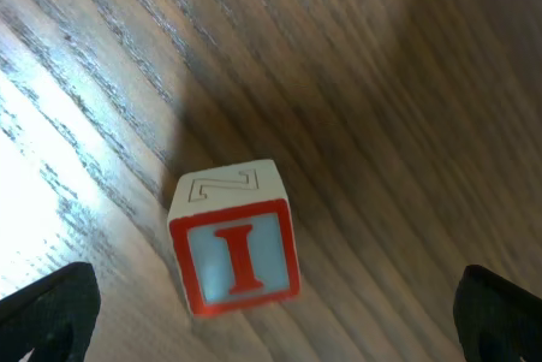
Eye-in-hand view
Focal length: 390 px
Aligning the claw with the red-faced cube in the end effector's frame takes 0.4 inches left and 0.4 inches up.
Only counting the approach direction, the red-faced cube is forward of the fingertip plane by 0.3 inches.
